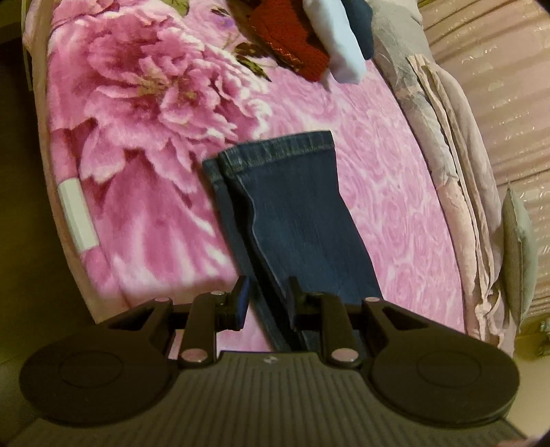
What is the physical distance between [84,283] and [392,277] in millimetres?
370

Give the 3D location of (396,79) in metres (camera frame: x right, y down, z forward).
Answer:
(0.347, -0.384, 0.563)

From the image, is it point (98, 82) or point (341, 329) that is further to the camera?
point (98, 82)

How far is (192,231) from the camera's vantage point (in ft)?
0.573

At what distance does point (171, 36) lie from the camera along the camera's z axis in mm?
197

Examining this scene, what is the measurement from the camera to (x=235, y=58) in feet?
0.802

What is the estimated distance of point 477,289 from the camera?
1.896 ft

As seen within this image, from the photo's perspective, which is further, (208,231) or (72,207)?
(208,231)

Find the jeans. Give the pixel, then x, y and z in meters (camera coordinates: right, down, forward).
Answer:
(296, 213), at (0.021, -0.005, 0.210)

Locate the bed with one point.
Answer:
(395,171)

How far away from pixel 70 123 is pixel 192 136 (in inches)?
3.92

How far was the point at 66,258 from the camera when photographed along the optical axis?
125 mm

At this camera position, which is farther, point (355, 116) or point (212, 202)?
point (355, 116)

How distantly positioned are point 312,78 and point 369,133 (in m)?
0.149

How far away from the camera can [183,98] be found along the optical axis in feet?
0.632

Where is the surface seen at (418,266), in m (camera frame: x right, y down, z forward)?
(0.284, 0.091, 0.424)

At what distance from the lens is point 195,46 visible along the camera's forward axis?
0.213 m

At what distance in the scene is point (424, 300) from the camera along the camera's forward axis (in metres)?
0.418

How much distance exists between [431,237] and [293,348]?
477mm
